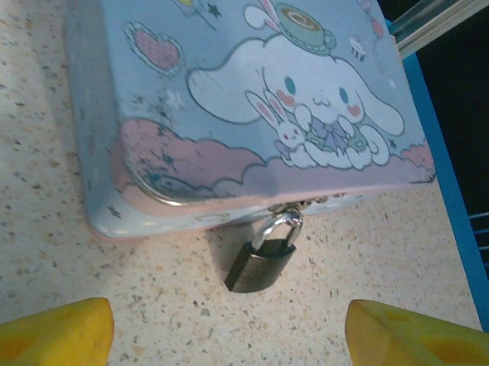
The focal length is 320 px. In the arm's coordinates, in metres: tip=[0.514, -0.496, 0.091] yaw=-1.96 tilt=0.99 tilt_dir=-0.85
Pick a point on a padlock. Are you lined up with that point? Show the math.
Padlock: at (261, 257)
Going straight down, the gripper lands at: (143, 318)
Error right in the image ≈ 0.047 m
Error up in the image ≈ 0.029 m
Image right, in the arm's axes = (cos(yaw), sin(yaw)) = (cos(-1.96), sin(-1.96)) = (-0.379, -0.925)
Image up, in the arm's axes = (-sin(yaw), cos(yaw)) = (0.925, -0.379)
Move = error right · image right + error up · image up = 0.047 · (-0.379, -0.925) + 0.029 · (0.925, -0.379) = (0.009, -0.054) m
Goal = tip + move = (0.514, -0.496) + (0.009, -0.054) = (0.523, -0.550) m
Length of the move = √(0.009² + (-0.054)²) = 0.055 m
Lined up (within 0.02 m)? 0.055 ≥ 0.02, so no
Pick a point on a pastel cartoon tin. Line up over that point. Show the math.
Pastel cartoon tin: at (232, 108)
Going straight down, the gripper lands at: (143, 318)
Error right in the image ≈ -0.003 m
Error up in the image ≈ 0.066 m
Image right, in the arm's axes = (cos(yaw), sin(yaw)) = (cos(-1.96), sin(-1.96)) = (-0.379, -0.925)
Image up, in the arm's axes = (-sin(yaw), cos(yaw)) = (0.925, -0.379)
Move = error right · image right + error up · image up = -0.003 · (-0.379, -0.925) + 0.066 · (0.925, -0.379) = (0.062, -0.022) m
Goal = tip + move = (0.514, -0.496) + (0.062, -0.022) = (0.576, -0.518) m
Length of the move = √(0.062² + (-0.022)²) = 0.066 m
Lined up before the move (within 0.02 m)? 0.066 ≥ 0.02, so no
